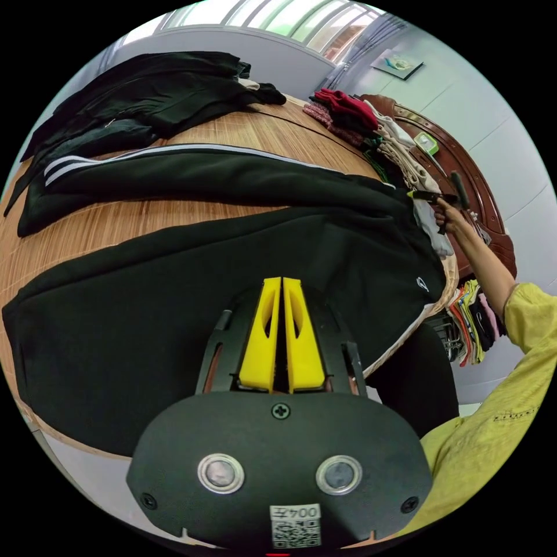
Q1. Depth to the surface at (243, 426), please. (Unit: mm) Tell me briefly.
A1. The surface at (243, 426) sits 41 mm from the camera.

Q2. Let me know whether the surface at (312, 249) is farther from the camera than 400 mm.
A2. No.

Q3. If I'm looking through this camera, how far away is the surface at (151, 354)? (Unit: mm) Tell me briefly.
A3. The surface at (151, 354) is at a depth of 102 mm.

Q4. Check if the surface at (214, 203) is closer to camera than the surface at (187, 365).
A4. No.

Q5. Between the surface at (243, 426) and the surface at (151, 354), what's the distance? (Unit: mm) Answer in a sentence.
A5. The surface at (243, 426) and the surface at (151, 354) sit about 113 mm from each other.

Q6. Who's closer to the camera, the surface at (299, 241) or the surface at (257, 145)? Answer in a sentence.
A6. When the surface at (299, 241) and the surface at (257, 145) are compared by distance to the camera, the closer is the surface at (299, 241).

